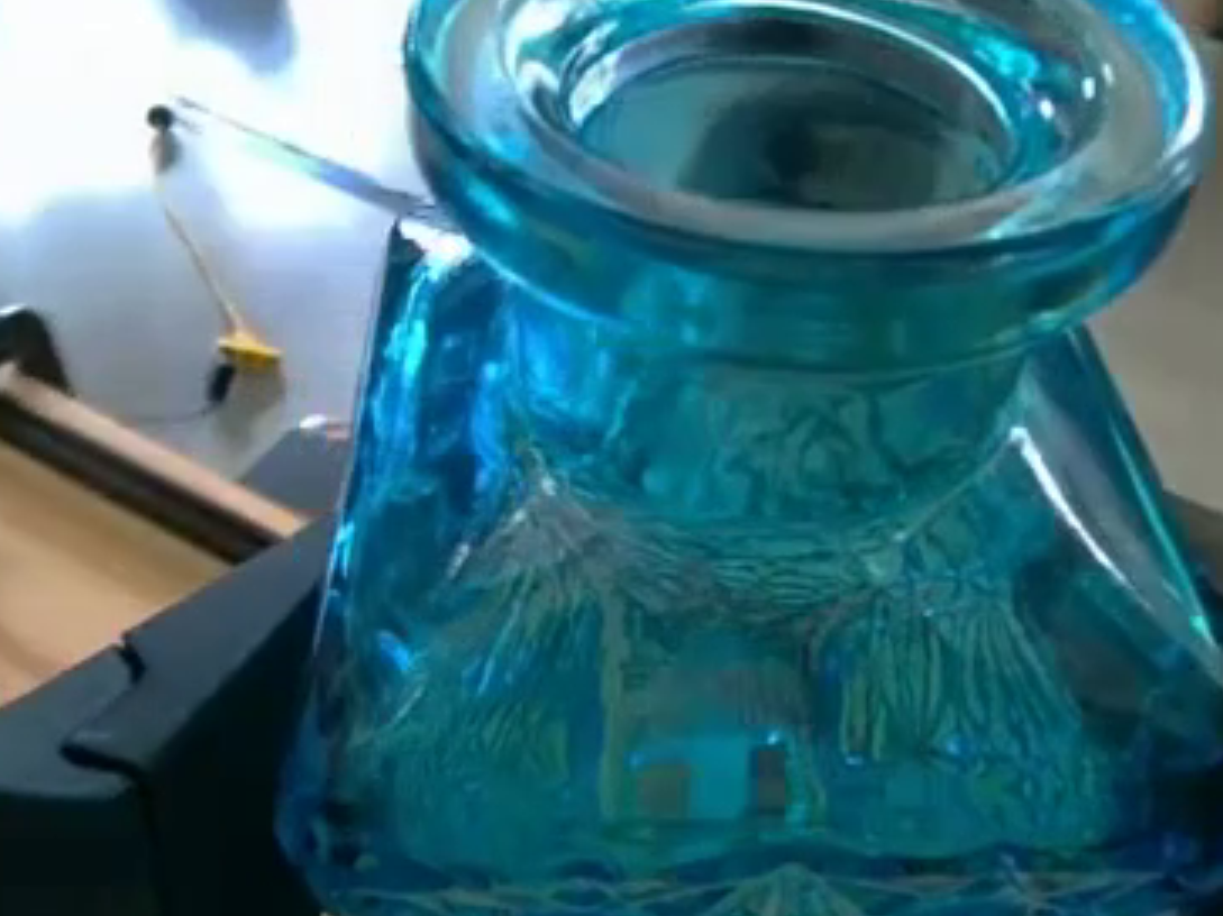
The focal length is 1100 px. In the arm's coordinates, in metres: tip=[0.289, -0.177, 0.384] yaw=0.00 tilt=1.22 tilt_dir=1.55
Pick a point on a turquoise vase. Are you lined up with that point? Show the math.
Turquoise vase: at (783, 432)
Going straight down, the gripper lands at: (724, 545)
Error right in the image ≈ -0.002 m
Error up in the image ≈ -0.021 m, ignoring height (the point only appears above the landing spot because of the viewpoint)
Image right, in the arm's axes = (cos(yaw), sin(yaw)) = (cos(0.00), sin(0.00)) = (1.000, 0.000)
Image up, in the arm's axes = (-sin(yaw), cos(yaw)) = (0.000, 1.000)
Move = error right · image right + error up · image up = -0.002 · (1.000, 0.000) + (-0.021) · (0.000, 1.000) = (-0.002, -0.021) m
Target = tip + move = (0.289, -0.177) + (-0.002, -0.021) = (0.287, -0.198) m
Distance to move = √((-0.002)² + (-0.021)²) = 0.021 m
Lined up (within 0.02 m)? 0.021 ≥ 0.02, so no
